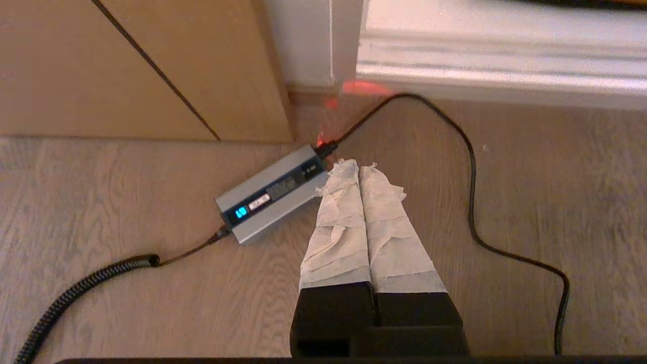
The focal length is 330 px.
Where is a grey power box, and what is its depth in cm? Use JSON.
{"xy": [268, 196], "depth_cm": 64.2}
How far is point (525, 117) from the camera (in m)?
0.72
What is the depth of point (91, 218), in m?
0.69
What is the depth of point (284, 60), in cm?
61.9
